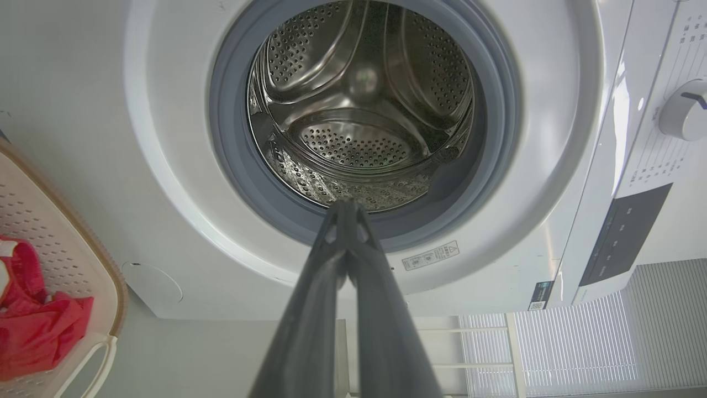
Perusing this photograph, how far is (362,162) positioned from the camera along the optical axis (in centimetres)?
78.3

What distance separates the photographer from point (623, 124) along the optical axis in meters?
0.268

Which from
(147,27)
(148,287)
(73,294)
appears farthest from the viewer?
(148,287)

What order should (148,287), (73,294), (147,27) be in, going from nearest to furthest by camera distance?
(147,27) → (73,294) → (148,287)

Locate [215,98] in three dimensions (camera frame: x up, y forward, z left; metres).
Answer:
(0.107, 0.307, 0.153)

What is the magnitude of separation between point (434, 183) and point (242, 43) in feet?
0.995

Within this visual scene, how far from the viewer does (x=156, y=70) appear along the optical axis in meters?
0.295

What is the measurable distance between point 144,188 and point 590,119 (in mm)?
530

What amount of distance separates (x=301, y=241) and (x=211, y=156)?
0.169 metres

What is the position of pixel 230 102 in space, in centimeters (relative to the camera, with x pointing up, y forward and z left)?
(10.3, 31.2, 13.9)

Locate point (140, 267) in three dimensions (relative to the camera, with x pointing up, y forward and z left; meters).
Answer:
(-0.126, 0.455, 0.355)

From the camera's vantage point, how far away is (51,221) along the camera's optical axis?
0.314 m

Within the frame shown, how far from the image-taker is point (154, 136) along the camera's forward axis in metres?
0.335

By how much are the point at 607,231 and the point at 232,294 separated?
0.564m

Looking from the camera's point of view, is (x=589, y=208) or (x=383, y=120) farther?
(x=383, y=120)

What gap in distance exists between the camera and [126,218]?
0.395m

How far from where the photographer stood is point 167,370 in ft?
1.909

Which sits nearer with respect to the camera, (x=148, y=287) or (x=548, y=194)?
(x=548, y=194)

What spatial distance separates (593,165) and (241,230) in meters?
0.455

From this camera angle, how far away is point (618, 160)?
28.8 cm

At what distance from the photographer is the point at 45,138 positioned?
0.335m

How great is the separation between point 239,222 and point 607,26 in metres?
0.467

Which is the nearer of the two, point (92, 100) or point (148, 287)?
point (92, 100)
